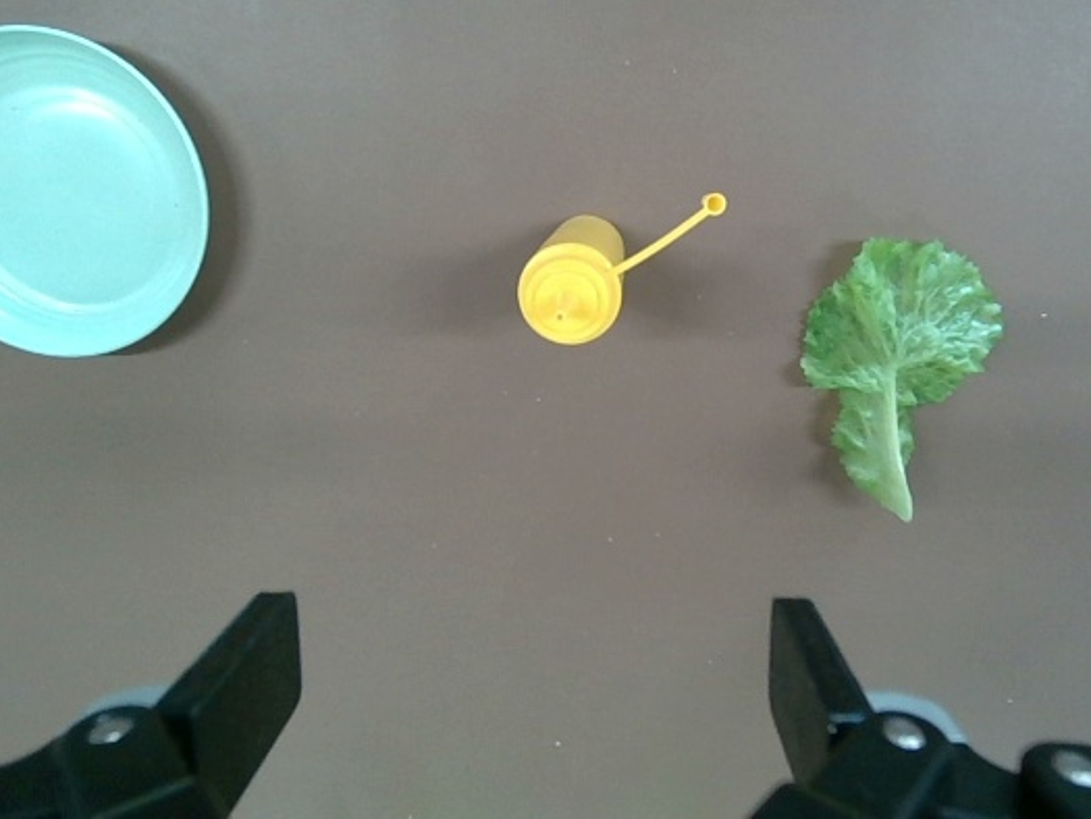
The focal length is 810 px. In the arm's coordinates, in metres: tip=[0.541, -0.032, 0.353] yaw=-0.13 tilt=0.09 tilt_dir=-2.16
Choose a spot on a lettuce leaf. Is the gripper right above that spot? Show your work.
Lettuce leaf: pixel (907, 325)
Spot straight below the gripper: (596, 305)
Gap right in the image ≈ 0.189 m
Gap up in the image ≈ -0.010 m
Image right, in the arm's axes = (cos(yaw), sin(yaw)) = (cos(-0.13), sin(-0.13)) = (0.992, -0.130)
Image up, in the arm's axes = (-sin(yaw), cos(yaw)) = (0.130, 0.992)
Move = gap right * image right + gap up * image up = 0.189 * (0.992, -0.130) + (-0.010) * (0.130, 0.992) = (0.186, -0.034) m
Goal = tip + move = (0.541, -0.032) + (0.186, -0.034) = (0.727, -0.066) m
Length of the move = sqrt(0.186^2 + (-0.034)^2) = 0.189 m
Lined up (within 0.02 m)? 0.189 >= 0.02, so no
